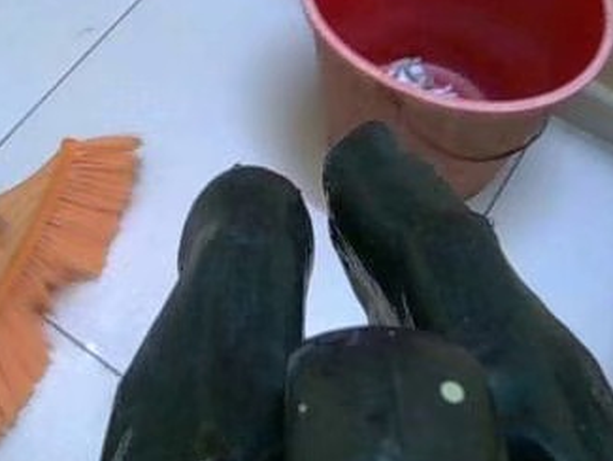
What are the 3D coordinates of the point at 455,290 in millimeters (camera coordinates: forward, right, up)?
(69, 13, -5)

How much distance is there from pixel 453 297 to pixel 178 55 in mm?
960

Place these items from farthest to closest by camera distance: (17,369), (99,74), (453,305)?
1. (99,74)
2. (17,369)
3. (453,305)

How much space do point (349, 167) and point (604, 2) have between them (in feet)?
2.225

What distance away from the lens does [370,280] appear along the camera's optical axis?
84mm

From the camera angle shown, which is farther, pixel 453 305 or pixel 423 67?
pixel 423 67

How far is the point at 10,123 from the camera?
3.077ft

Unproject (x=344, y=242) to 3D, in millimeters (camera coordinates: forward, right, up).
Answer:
(93, 4, -1)

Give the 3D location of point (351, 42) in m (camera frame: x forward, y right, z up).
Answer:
(0.852, 0.051, 0.214)

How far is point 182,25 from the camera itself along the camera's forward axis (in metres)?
1.002

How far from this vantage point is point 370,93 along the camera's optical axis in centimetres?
69.1

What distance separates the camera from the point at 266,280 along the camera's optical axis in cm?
7.0

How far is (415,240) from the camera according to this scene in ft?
0.246

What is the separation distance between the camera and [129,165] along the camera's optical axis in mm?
888

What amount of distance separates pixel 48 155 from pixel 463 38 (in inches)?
20.30

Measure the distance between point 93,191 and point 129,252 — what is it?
0.270ft

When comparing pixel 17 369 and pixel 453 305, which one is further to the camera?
pixel 17 369

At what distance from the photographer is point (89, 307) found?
83.4cm

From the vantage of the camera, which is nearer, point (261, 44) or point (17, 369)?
point (17, 369)

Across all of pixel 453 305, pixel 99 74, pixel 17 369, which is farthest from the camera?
pixel 99 74

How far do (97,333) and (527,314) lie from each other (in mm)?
797

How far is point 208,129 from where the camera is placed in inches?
36.76

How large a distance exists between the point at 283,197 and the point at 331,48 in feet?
2.079
